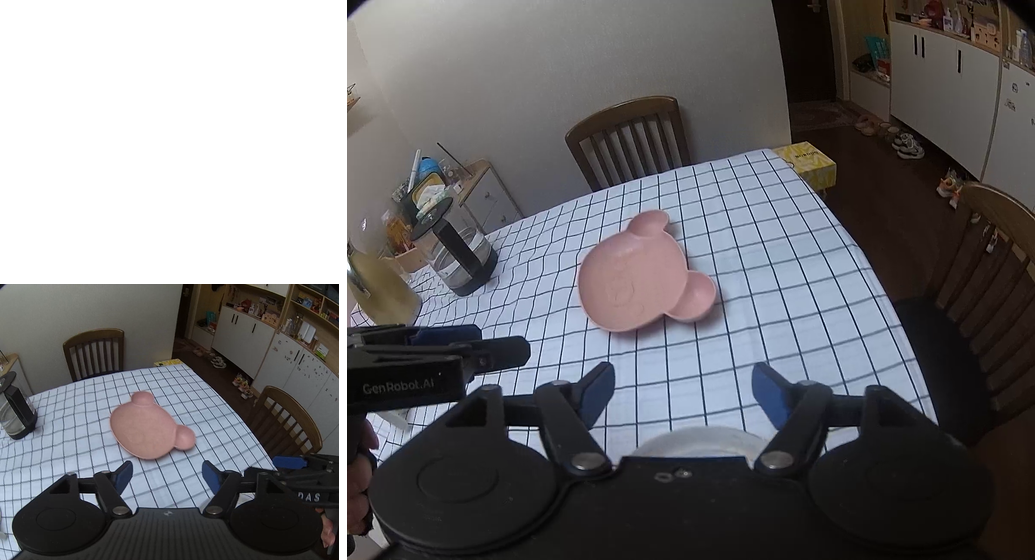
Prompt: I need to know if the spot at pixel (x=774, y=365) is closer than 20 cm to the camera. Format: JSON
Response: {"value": false}

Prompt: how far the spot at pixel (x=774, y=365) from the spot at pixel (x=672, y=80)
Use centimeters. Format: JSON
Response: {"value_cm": 109.0}

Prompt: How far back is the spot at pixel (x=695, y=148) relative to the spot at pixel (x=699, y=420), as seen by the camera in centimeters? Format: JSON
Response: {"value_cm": 90.2}

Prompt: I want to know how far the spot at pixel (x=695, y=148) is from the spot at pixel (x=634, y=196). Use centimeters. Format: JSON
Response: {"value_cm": 73.8}

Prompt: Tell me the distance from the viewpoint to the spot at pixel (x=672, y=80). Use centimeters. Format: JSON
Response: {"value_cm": 98.7}

